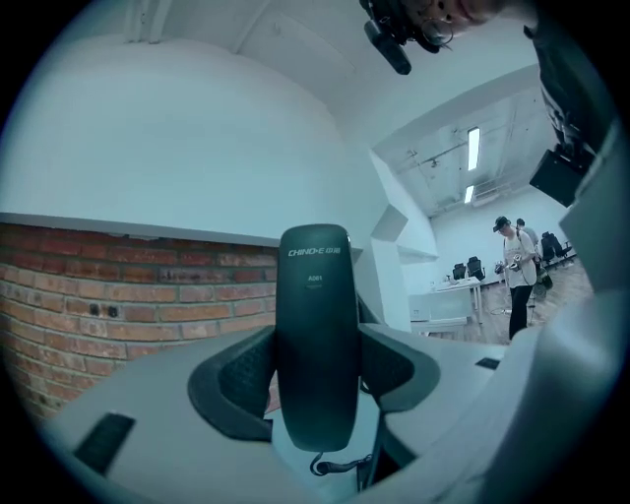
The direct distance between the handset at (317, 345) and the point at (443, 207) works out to 6508mm.
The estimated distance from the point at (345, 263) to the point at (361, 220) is 795mm.
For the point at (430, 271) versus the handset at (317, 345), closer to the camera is the handset at (317, 345).
